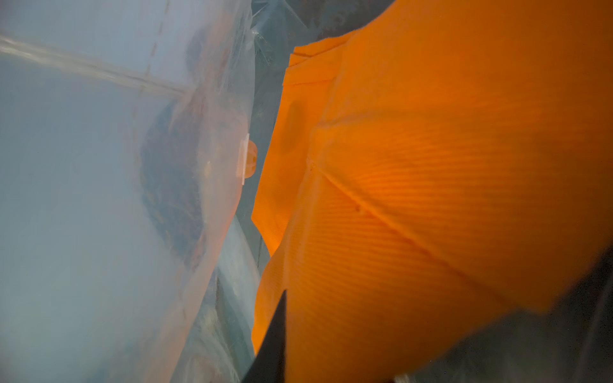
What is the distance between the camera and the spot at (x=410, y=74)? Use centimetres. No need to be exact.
6

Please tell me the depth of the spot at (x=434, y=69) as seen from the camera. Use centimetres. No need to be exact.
6

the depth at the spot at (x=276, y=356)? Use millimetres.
62

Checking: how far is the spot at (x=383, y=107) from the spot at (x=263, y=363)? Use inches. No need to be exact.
3

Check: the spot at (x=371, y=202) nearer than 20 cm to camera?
Yes.

